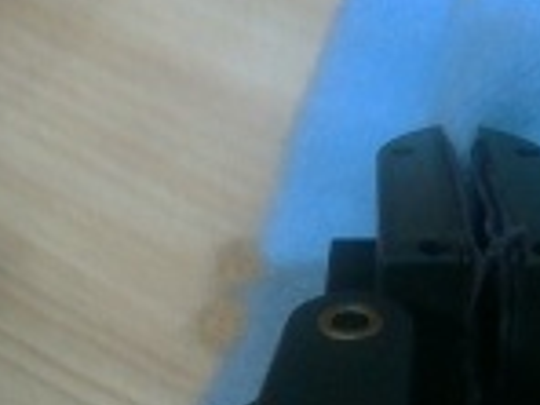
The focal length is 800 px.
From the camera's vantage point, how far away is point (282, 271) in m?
0.17

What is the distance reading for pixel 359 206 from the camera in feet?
0.54

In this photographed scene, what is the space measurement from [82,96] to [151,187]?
3.3 cm

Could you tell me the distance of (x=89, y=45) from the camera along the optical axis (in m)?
0.21

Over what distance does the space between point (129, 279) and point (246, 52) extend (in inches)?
2.35

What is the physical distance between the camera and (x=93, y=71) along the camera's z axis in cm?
20.2

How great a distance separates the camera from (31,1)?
0.22m

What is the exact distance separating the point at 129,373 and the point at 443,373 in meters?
0.10

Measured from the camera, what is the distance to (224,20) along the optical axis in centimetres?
19.8

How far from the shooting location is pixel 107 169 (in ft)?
0.62

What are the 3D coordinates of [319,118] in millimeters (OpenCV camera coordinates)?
(12, -19, 177)

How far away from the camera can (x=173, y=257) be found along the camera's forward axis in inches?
6.88

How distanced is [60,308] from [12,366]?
15 millimetres

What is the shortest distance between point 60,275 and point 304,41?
7.6 cm

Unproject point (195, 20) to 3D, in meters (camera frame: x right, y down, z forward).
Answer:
(-0.018, -0.046, 0.200)

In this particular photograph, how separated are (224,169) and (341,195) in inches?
1.13

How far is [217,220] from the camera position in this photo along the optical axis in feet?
0.58

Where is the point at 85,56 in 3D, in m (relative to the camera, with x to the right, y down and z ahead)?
(-0.045, -0.037, 0.205)
